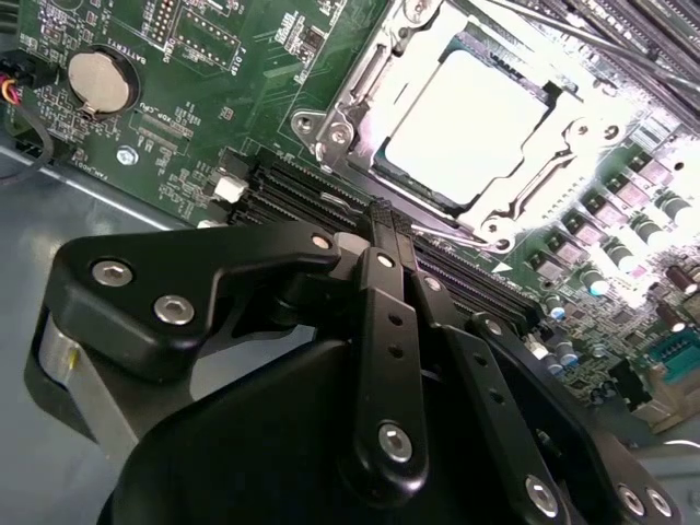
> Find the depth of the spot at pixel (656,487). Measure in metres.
The distance between the lens and the spot at pixel (656,487) is 0.083m.
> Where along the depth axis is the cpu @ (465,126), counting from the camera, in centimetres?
The distance between the lens and the cpu @ (465,126) is 14.6cm.
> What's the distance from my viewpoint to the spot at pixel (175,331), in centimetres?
From the viewpoint of this photo, the spot at pixel (175,331) is 6.8cm away.
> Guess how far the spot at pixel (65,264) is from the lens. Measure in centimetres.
Measured from the camera, the spot at pixel (65,264) is 6.9cm away.
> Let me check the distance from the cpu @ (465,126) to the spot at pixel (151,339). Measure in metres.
The Euclidean distance from the cpu @ (465,126) to the spot at pixel (151,339) measures 0.120m.
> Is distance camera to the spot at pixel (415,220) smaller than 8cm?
Nope.
